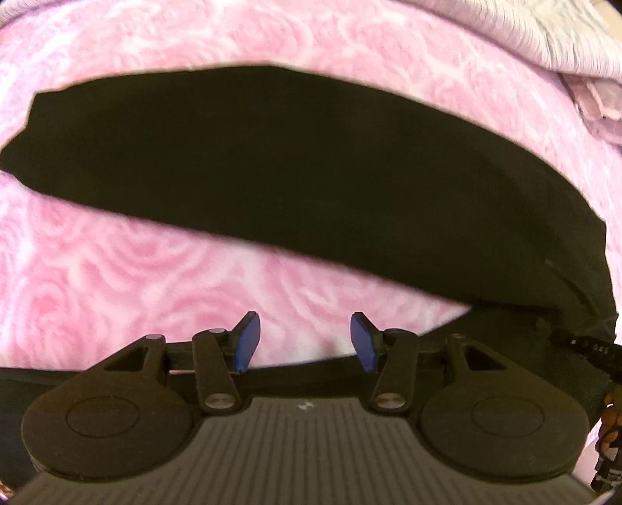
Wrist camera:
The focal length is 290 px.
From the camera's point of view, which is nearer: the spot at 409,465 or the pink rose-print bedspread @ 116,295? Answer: the spot at 409,465
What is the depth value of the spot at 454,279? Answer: 23.1 centimetres
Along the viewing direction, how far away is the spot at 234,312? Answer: 19.7 centimetres
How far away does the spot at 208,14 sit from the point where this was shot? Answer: 28.2 centimetres
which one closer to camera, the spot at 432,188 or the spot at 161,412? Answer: the spot at 161,412
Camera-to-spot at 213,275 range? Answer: 20.2 centimetres
